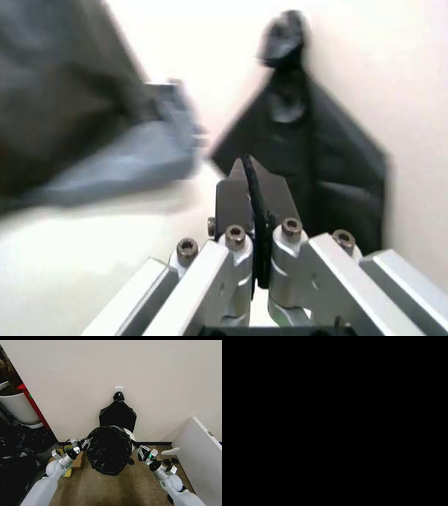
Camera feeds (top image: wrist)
**Question:** In this picture, how far from the camera is point (x=181, y=64)? A rough figure will do.
**Answer:** 54 centimeters.

**Question:** What depth does the camera see point (x=339, y=125) at? A rough figure will do.
**Answer:** 29 centimeters.

**Question:** Along the viewing direction, how far away is point (x=422, y=129)? A rough figure will do.
**Answer:** 27 centimeters.

**Question:** Of point (x=439, y=7) and point (x=220, y=50), which sits deeper in the scene?
**Answer:** Point (x=220, y=50).

**Question:** Camera distance of point (x=154, y=44)? A rough figure will do.
**Answer:** 60 centimeters.

